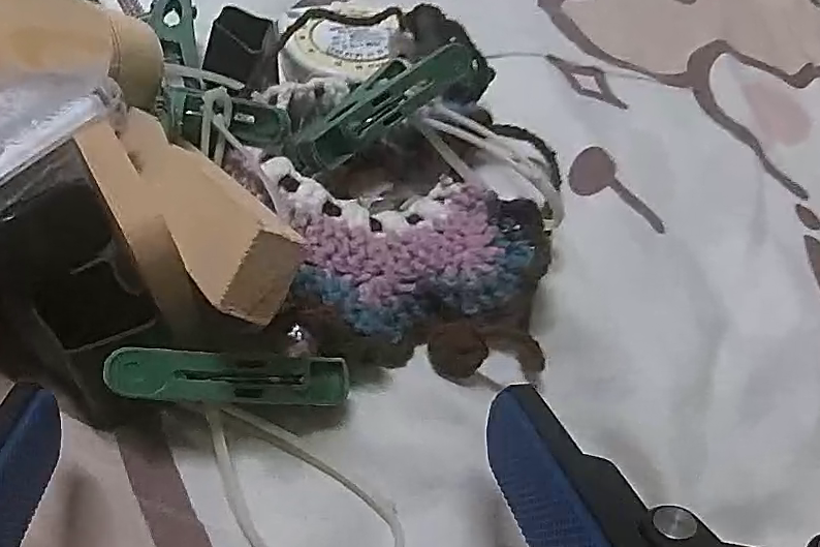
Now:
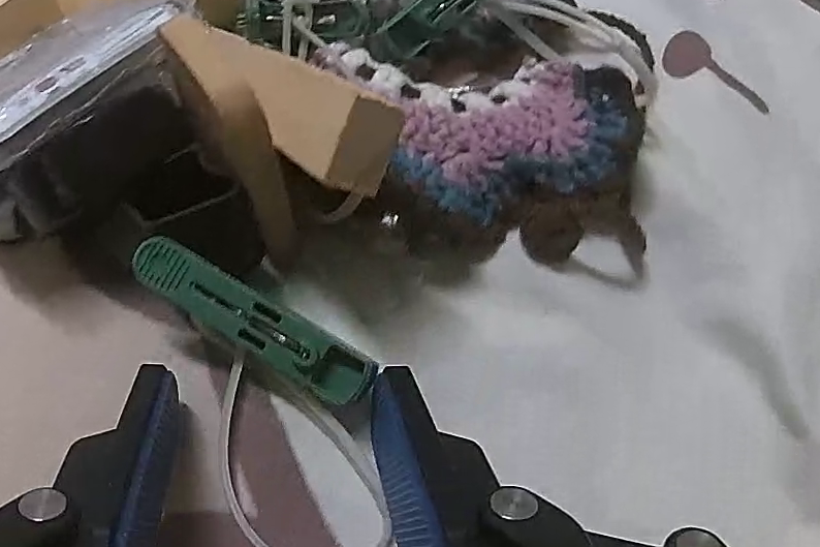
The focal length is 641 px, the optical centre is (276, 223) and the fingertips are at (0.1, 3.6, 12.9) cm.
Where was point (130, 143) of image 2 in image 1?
[44, 234]
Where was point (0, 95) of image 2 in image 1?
out of view
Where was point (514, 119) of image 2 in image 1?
[428, 242]
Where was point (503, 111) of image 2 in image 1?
[418, 233]
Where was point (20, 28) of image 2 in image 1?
out of view
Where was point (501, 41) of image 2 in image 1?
[417, 149]
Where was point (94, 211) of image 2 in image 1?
[7, 309]
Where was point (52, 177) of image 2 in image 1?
out of view
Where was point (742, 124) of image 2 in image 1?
[639, 243]
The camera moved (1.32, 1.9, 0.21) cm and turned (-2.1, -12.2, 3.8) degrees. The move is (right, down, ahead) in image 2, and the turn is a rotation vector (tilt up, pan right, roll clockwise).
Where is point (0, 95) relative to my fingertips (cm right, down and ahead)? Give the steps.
Match in image 1: out of view, so can't triangulate
Estimated depth ≈ 14.9 cm
Right of the camera ≈ -7.0 cm
Down from the camera ≈ -3.2 cm
Offset = (right, down, depth) − fingertips = (-7.0, -3.2, 14.9) − (0.1, 3.6, 12.9) = (-7.1, -6.8, 2.0) cm
Would closing now pinch that exact spot? no
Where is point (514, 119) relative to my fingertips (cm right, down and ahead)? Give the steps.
Match in image 1: (428, 242)
Lens distortion: too large to triangulate
Estimated depth ≈ 13.6 cm
Right of the camera ≈ 5.4 cm
Down from the camera ≈ -2.3 cm
Offset = (right, down, depth) − fingertips = (5.4, -2.3, 13.6) − (0.1, 3.6, 12.9) = (5.3, -5.9, 0.7) cm
Would closing now pinch that exact spot? no
